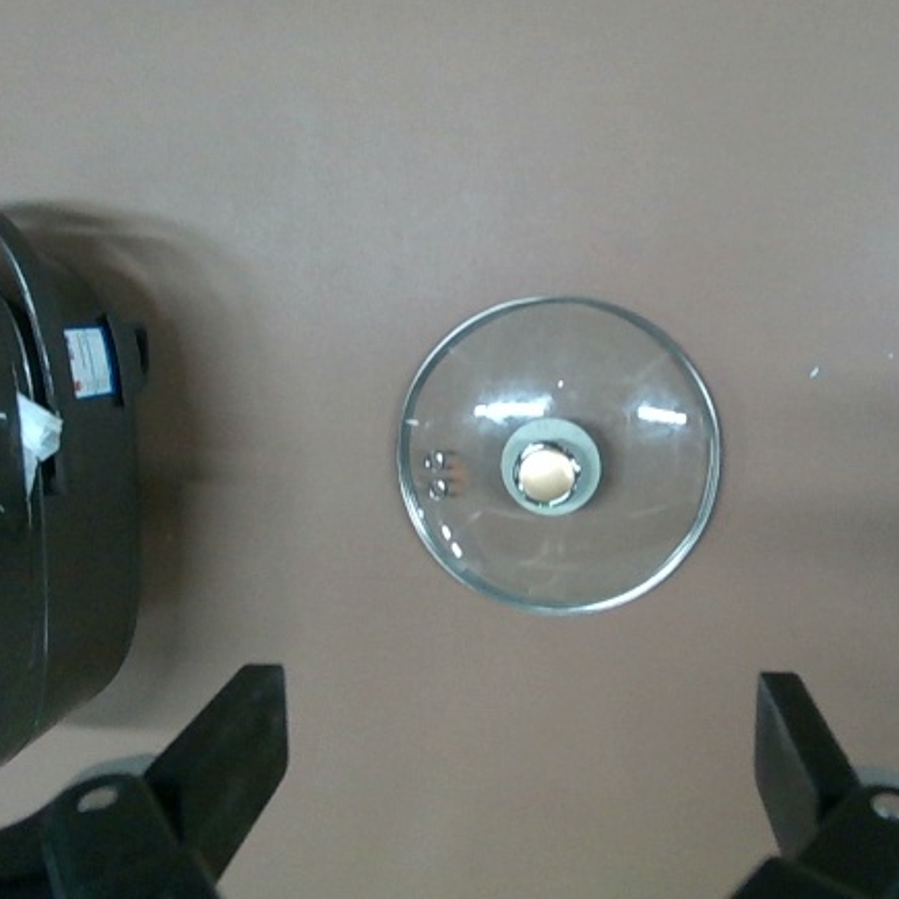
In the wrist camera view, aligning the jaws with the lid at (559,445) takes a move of 0.0 cm to the right and 0.4 cm up.
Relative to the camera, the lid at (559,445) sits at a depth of 55.8 cm.
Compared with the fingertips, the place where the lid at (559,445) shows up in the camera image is higher.
